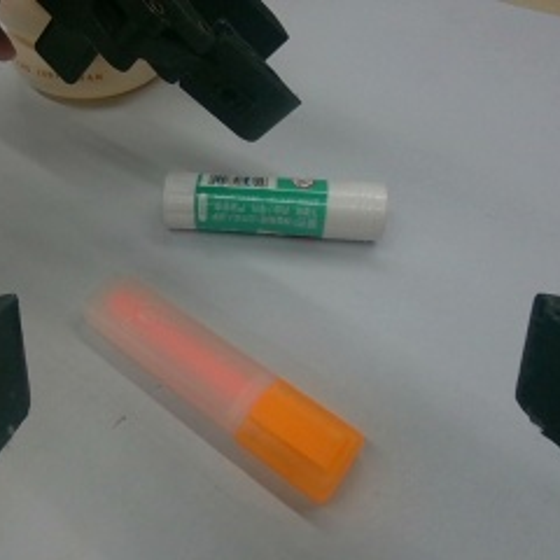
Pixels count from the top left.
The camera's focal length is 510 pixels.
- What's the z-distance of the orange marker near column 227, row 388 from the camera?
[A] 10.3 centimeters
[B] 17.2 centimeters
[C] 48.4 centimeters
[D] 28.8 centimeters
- B
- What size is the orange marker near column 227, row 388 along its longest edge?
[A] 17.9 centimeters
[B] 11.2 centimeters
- B
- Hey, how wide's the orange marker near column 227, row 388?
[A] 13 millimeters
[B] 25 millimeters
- B
